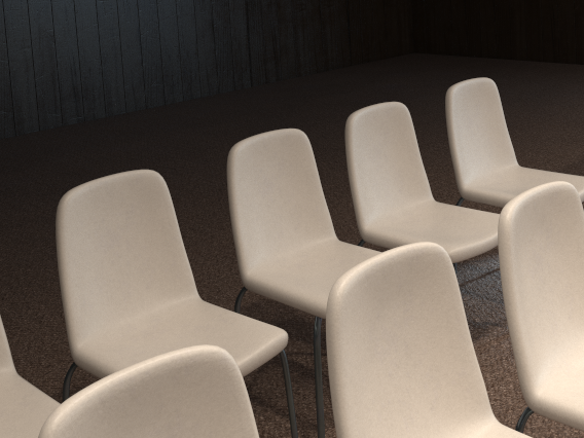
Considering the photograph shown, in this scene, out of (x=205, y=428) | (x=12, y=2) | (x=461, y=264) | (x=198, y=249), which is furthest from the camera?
(x=12, y=2)

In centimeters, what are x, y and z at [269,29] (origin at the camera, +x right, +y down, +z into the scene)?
(-26, -201, 960)

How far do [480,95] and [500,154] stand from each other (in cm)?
29

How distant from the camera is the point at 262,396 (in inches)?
132

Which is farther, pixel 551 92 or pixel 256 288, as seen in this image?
pixel 551 92

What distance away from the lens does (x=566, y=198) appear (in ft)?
7.82

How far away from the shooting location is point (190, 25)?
893cm

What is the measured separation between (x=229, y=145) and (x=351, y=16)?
394 centimetres

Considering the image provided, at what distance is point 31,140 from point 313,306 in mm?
5481

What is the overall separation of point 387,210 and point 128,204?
1130 mm

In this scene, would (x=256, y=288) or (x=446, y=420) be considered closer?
(x=446, y=420)

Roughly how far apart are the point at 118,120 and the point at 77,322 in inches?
229

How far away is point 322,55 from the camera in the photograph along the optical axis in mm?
10174

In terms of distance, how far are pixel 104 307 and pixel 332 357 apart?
1.12 meters

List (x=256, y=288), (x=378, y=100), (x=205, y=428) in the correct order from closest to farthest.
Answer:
(x=205, y=428) < (x=256, y=288) < (x=378, y=100)

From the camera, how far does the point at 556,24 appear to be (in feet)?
31.3

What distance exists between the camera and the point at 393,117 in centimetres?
359

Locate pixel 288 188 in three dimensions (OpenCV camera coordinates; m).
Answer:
(-0.01, -0.11, 3.29)

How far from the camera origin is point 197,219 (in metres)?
5.33

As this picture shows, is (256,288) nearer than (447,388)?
No

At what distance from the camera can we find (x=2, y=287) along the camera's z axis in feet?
15.0

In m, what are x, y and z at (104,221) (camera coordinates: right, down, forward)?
(-0.55, 0.00, 2.80)

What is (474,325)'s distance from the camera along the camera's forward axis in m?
3.71
